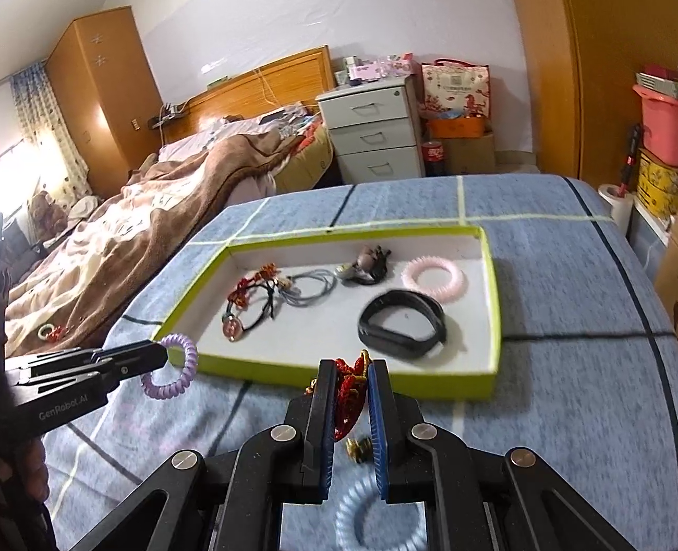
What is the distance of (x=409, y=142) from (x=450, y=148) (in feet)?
0.99

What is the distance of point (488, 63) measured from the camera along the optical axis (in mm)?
1266

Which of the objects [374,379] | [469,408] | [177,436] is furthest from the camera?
[177,436]

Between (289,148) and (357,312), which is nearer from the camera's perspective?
(357,312)

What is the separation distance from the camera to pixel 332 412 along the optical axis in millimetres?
86

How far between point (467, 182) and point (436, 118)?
1.23m

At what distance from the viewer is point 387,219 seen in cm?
36.4

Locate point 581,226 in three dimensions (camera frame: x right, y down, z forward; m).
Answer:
(0.252, -0.055, 0.263)

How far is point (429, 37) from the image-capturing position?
4.207 ft

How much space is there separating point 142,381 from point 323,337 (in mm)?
140

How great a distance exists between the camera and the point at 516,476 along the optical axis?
5.2 centimetres

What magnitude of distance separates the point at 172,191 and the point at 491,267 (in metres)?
1.28

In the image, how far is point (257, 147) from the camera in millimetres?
1279

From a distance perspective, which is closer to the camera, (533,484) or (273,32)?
(533,484)

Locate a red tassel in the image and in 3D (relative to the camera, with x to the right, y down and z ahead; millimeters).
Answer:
[348,399], at (3, 43, 107)

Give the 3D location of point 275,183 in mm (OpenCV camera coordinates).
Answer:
(-224, -323, 1088)

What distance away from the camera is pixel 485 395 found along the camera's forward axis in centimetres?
16.4

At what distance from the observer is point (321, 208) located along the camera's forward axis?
434 mm
